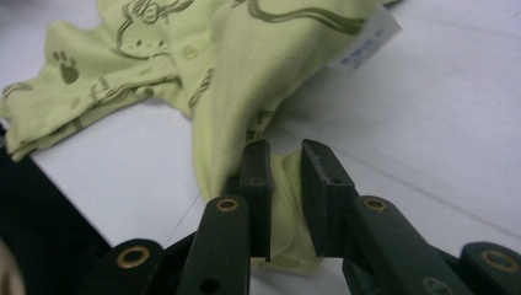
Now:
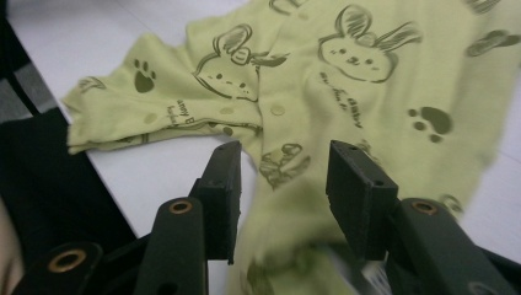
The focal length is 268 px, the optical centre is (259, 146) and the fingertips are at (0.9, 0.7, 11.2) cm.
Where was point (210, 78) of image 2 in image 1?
[131, 47]
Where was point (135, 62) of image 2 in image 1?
[54, 54]
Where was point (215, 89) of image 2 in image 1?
[132, 55]
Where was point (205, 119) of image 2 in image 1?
[124, 86]
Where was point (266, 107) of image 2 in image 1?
[178, 54]
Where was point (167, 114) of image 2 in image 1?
[90, 94]
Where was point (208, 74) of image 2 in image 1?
[128, 44]
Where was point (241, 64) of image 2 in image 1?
[153, 22]
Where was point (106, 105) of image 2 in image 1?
[29, 103]
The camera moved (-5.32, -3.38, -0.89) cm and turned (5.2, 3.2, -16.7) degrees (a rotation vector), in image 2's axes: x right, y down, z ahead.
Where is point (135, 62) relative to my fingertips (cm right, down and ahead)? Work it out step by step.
In image 1: (54, 54)
Lens distortion: small
Corrected for the turn = (54, 54) rotated by (-5.2, -3.2, 16.7) degrees = (70, 20)
Shift in x = 70 − 135 = -65 px
Pixels from centre = 70 − 259 = -189 px
Depth = (focal length × move right − pixels from centre × move ahead) / shift = (268 × (-5.32) − (-189) × (-0.89)) / (-65) = (-1425.76 − 168.21) / (-65) = -1593.97 / (-65) = 24.5 cm
Right of the camera ≈ -11.5 cm
Down from the camera ≈ -7.9 cm
From the fingertips = (right, down, depth) − fingertips = (-11.5, -7.9, 24.5) − (0.9, 0.7, 11.2) = (-12.4, -8.6, 13.3) cm
Is that point where the fingertips would close? no
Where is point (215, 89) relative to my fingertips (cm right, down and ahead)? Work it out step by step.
In image 1: (132, 55)
Lens distortion: small
Corrected for the turn = (132, 55) rotated by (-5.2, -3.2, 16.7) degrees = (146, 45)
Shift in x = 146 − 215 = -69 px
Pixels from centre = 146 − 259 = -113 px
Depth = (focal length × move right − pixels from centre × move ahead) / shift = (268 × (-5.32) − (-113) × (-0.89)) / (-69) = (-1425.76 − 100.57) / (-69) = -1526.33 / (-69) = 22.1 cm
Right of the camera = (x − centre x) × depth / focal length = (215 − 259) × 22.1 / 268 = -3.6 cm
Down from the camera = (y − centre y) × depth / focal length = (89 − 146) × 22.1 / 268 = -4.7 cm
From the fingertips = (right, down, depth) − fingertips = (-3.6, -4.7, 22.1) − (0.9, 0.7, 11.2) = (-4.5, -5.4, 10.9) cm
Is that point where the fingertips would close? no
